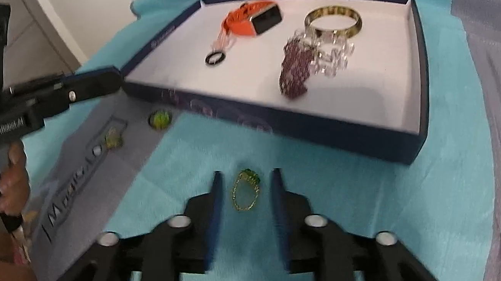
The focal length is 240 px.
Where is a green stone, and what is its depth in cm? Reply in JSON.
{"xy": [246, 192], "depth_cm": 13.9}
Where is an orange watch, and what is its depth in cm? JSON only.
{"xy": [255, 19], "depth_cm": 23.4}
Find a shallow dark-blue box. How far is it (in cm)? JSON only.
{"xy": [320, 130], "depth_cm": 12.8}
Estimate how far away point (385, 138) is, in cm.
10.5
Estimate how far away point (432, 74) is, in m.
0.14
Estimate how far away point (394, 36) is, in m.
0.18
